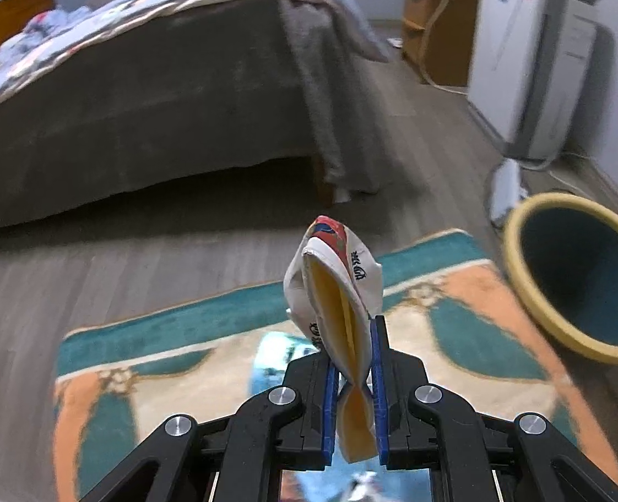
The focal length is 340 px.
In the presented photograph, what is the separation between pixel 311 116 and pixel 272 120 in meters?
0.097

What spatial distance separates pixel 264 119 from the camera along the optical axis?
2.060 ft

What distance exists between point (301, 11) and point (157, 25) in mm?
289

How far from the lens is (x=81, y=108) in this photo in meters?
0.602

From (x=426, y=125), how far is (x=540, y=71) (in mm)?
457

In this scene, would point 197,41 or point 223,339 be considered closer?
point 223,339

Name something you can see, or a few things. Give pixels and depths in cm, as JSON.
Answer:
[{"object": "creased paper carton", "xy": [337, 291], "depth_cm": 8.6}]

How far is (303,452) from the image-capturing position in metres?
0.063

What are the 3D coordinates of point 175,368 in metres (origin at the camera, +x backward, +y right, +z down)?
(-0.295, -0.130, 0.111)

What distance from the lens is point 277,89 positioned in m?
0.586

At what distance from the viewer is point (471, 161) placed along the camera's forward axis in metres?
0.906

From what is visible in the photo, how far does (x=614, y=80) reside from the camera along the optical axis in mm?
581

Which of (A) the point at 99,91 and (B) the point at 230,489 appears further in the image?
(A) the point at 99,91

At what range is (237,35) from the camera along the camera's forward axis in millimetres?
529

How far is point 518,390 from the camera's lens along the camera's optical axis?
0.239 meters

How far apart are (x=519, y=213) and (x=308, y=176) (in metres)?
0.613

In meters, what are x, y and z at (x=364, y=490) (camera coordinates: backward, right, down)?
(-0.203, 0.034, 0.177)

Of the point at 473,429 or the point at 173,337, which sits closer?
the point at 473,429
